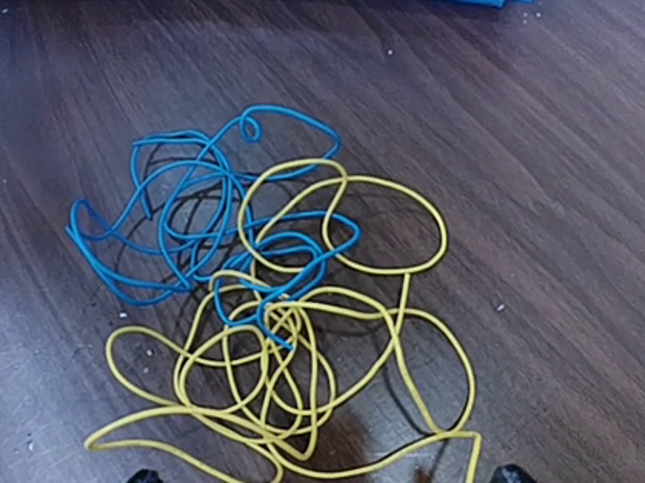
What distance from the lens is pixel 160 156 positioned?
0.252 metres

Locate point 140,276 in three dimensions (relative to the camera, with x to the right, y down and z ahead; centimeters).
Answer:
(-8.2, 1.6, 22.6)

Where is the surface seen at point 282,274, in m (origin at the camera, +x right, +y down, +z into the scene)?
(-0.017, 0.014, 0.220)

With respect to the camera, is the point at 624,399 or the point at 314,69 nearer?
the point at 624,399

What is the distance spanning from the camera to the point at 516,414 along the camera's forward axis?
7.47 inches

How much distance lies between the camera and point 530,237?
8.68 inches

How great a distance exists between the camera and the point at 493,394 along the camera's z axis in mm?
194

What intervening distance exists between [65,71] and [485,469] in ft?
1.026

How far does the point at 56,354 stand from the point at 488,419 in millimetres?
187

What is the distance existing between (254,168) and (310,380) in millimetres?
103

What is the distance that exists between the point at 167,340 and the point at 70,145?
133mm

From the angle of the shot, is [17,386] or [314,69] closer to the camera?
[17,386]

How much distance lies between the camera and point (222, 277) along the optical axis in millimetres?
223

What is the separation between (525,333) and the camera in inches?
8.00

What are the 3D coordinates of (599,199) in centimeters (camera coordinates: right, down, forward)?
(13.2, -1.9, 22.5)

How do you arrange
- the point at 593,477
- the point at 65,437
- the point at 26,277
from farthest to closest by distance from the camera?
1. the point at 26,277
2. the point at 65,437
3. the point at 593,477

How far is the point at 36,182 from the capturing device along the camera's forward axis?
25.2cm

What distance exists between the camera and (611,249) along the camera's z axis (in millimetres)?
214

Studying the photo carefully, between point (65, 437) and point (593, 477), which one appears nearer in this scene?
point (593, 477)

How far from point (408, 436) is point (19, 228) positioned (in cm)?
21.4

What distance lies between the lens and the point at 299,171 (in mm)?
239

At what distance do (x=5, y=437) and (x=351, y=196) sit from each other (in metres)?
0.196

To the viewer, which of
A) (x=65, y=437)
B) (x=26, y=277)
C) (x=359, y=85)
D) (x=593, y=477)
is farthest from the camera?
(x=359, y=85)
